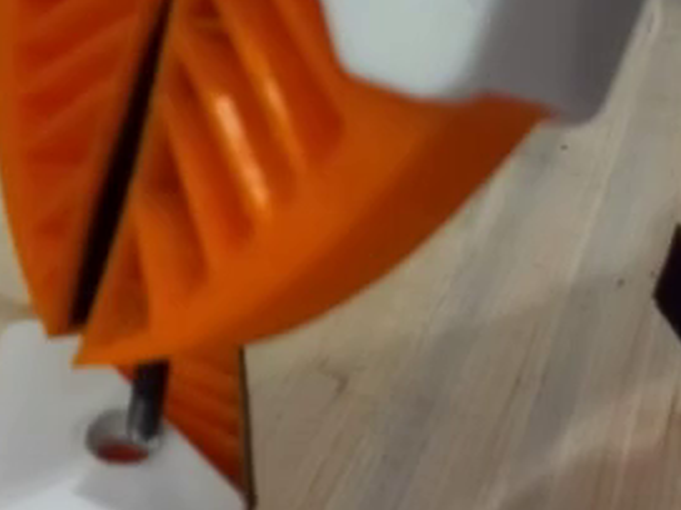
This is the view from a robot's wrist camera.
The estimated depth of the dark screw at [144, 395] from the camera is 12.6 cm.
The estimated depth of pixel [267, 247] from the camera is 11.1 cm.
The estimated depth of pixel [413, 194] from the camera is 10.6 cm.
The estimated depth of pixel [109, 363] from the camera is 12.8 cm.
The estimated depth of pixel [659, 56] from the camera is 67.0 cm.
The estimated depth of pixel [280, 154] from the camera is 11.3 cm.
The direct distance between the dark screw at [144, 395] and pixel [280, 154] works out to 4.0 cm.
